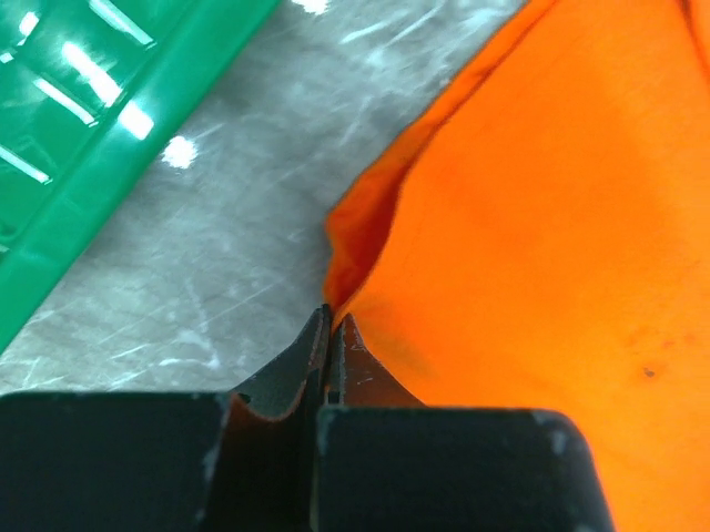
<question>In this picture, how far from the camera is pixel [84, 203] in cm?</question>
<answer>9.1</answer>
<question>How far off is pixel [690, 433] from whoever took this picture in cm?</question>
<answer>28.7</answer>
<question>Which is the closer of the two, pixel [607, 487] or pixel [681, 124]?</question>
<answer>pixel [681, 124]</answer>
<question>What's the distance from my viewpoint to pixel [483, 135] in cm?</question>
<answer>16.5</answer>
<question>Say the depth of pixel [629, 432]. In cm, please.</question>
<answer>27.3</answer>
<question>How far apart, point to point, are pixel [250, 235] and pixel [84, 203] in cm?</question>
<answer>7.9</answer>
